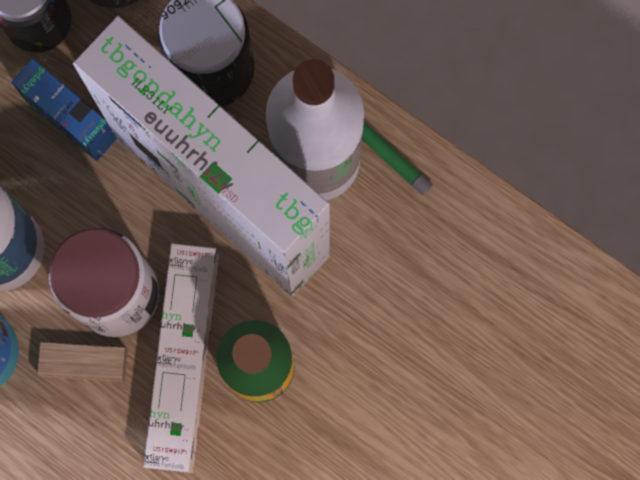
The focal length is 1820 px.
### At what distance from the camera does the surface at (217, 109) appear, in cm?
130

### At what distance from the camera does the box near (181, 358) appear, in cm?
152

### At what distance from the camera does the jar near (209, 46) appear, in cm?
146

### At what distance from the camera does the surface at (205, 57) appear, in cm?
146

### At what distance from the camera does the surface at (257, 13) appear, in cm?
161

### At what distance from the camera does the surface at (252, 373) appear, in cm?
143

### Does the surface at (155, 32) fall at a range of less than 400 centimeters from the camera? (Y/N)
Y

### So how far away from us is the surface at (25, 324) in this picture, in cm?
157

